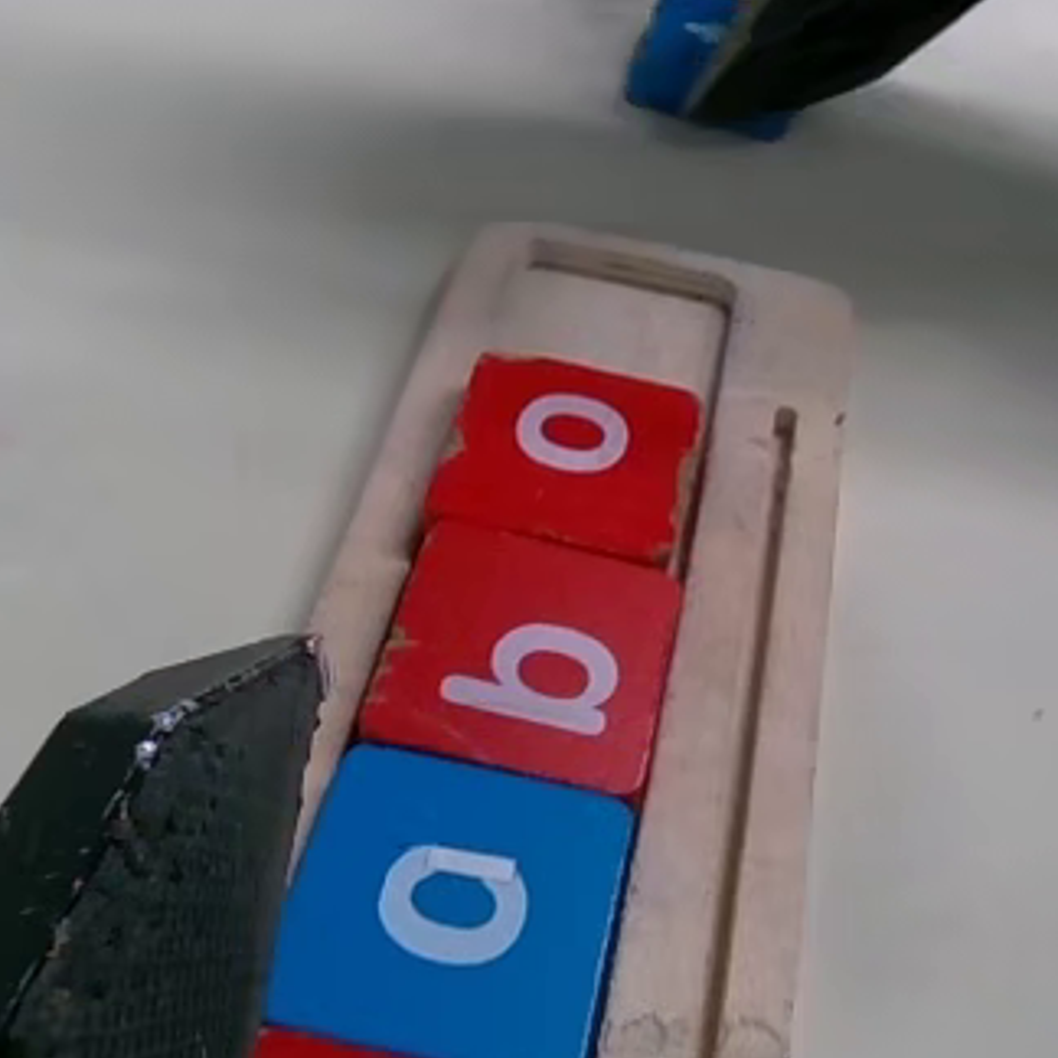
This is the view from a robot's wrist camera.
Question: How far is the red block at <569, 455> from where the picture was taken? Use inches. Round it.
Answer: Roughly 6 in.

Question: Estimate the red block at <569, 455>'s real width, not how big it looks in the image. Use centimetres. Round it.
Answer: Roughly 3 cm.

